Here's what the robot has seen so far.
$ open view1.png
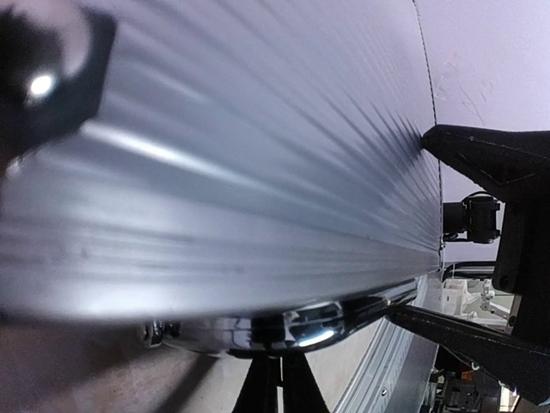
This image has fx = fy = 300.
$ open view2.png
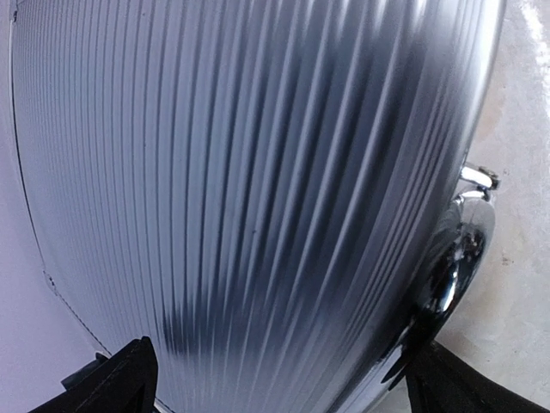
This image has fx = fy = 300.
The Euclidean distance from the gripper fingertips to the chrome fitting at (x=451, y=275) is sixty-nine millimetres.
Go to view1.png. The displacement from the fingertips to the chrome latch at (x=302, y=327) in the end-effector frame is six millimetres to the right, twenty millimetres up and four millimetres back.
